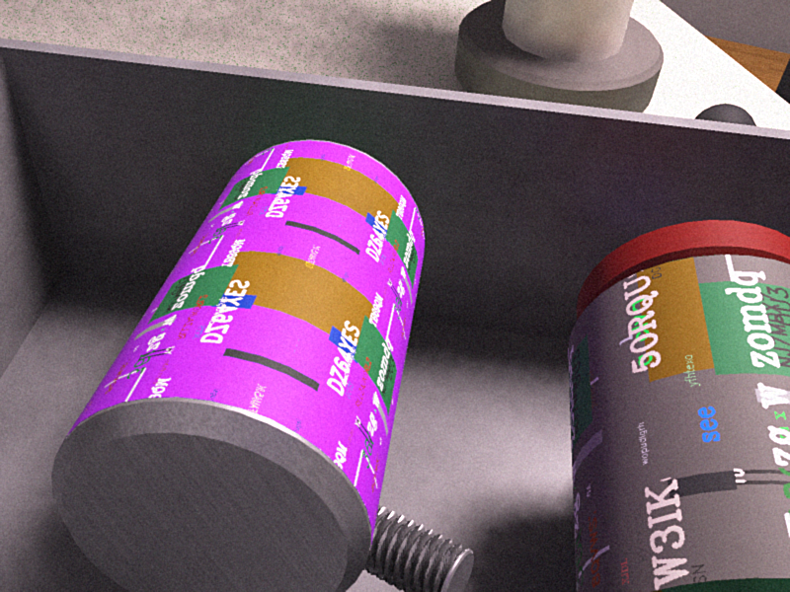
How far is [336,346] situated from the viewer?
0.17 meters

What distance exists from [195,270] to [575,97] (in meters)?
0.37

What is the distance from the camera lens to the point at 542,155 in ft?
1.02

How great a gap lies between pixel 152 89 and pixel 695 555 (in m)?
0.25

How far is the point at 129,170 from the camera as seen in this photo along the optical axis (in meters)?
0.34

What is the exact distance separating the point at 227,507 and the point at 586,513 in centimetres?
9.6

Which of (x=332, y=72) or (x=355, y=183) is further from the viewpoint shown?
(x=332, y=72)

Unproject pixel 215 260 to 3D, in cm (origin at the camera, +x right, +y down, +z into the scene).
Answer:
(-4.1, -0.8, 18.6)

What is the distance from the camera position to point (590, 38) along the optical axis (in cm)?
50.5

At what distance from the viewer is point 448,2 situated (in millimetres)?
654

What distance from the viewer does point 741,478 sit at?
177mm

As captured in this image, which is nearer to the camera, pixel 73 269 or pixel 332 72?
pixel 73 269

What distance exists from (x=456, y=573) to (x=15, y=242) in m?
0.23

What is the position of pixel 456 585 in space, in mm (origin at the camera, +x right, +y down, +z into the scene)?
(18, 83, 229)

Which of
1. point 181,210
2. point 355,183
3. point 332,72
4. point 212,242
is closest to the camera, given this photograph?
point 212,242

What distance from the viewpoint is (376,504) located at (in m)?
0.17

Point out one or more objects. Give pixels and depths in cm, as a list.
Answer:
- can (256, 388): 15.0 cm

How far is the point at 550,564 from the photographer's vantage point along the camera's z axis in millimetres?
292
